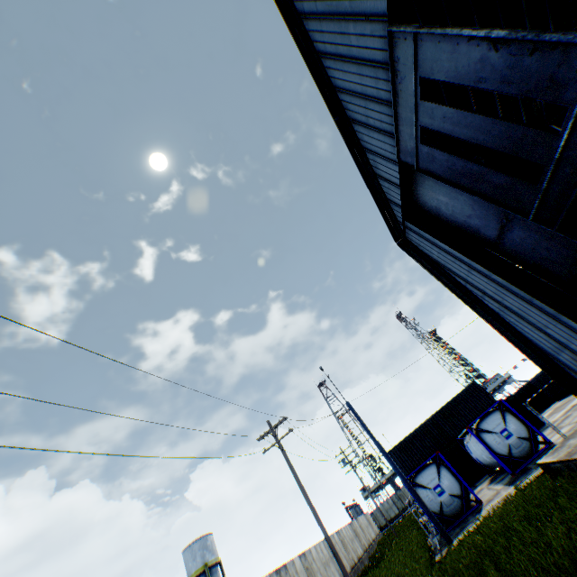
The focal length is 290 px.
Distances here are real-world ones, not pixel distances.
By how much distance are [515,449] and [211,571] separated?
1571 inches

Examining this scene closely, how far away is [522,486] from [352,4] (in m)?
19.5

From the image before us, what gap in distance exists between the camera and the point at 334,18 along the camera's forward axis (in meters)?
10.2

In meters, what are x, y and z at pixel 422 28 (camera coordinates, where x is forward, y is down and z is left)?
(7.76, -7.00, -3.60)

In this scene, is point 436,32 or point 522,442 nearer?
point 436,32

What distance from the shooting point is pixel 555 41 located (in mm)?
5738

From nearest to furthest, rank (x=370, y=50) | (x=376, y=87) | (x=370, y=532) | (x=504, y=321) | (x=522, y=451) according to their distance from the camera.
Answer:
(x=370, y=50) < (x=376, y=87) < (x=504, y=321) < (x=522, y=451) < (x=370, y=532)

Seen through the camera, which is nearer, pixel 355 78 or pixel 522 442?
pixel 355 78

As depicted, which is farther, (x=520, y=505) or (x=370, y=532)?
(x=370, y=532)

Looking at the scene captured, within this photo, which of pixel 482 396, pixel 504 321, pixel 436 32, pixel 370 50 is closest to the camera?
pixel 436 32

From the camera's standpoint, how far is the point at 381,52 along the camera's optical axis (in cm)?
951

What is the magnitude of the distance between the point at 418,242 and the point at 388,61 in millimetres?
8475

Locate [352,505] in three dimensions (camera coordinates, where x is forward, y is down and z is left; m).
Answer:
(54.84, 41.22, -12.08)

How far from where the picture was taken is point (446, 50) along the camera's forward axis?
758cm

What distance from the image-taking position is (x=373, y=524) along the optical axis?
43.2 meters

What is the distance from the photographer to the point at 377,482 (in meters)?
67.2

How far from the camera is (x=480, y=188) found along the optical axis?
31.4 ft

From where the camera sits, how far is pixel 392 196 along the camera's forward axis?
14578mm

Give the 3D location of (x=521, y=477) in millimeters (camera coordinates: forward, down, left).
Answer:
(14523, 9508, -11732)

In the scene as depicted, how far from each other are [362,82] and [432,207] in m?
6.08

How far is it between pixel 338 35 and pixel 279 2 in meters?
3.44

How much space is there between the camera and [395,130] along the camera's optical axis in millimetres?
11000

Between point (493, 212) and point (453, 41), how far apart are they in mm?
5831
